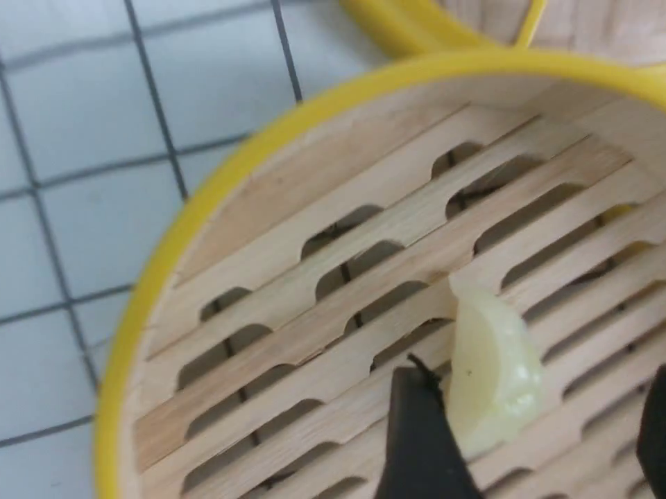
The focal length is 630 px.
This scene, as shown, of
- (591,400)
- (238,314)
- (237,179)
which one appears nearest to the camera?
(237,179)

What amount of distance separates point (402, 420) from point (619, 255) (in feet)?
0.592

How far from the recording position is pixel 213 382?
0.210m

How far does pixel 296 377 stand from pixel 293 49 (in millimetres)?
134

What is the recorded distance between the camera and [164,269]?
0.576ft

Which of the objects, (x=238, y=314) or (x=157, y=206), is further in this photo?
(x=157, y=206)

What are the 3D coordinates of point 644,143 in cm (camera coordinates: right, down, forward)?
(10.7, -3.7, 22.3)

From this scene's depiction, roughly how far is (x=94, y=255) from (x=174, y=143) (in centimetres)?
5.5

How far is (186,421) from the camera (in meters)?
0.205

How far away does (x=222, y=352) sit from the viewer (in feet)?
0.715

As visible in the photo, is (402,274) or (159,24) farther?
(159,24)

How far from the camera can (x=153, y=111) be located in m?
0.252

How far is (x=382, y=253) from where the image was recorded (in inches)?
9.11

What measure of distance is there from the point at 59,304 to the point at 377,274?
0.414 feet

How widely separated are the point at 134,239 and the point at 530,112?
15.7 cm

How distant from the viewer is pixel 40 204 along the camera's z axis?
0.800 feet

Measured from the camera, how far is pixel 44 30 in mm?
246

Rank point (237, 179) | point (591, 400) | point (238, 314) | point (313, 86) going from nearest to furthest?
point (237, 179) < point (238, 314) < point (591, 400) < point (313, 86)

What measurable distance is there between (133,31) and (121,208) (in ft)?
0.236

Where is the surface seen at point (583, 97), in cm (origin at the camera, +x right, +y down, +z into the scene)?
(8.3, -5.1, 21.5)

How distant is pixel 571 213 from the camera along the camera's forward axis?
23.9 cm

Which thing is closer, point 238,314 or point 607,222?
point 238,314

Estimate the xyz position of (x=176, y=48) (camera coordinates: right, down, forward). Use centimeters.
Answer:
(-6.4, -8.2, 25.4)
